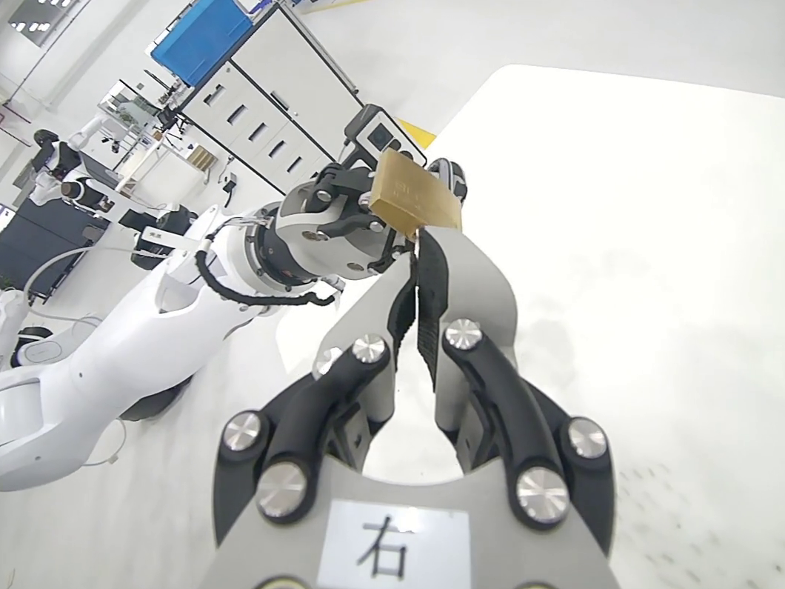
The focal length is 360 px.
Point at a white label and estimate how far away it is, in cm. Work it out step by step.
Position in the image: (435, 565)
Edge pixels: (324, 544), (470, 557)
Apparent size = √((470 - 324)² + (557 - 544)²) = 147 px
Physical size ≈ 2.4 cm
Distance = focal length · physical size / apparent size = 360 · 2.4 / 147 = 5.9 cm
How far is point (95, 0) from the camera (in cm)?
412.3
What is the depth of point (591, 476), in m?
0.064
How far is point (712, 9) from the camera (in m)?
1.288
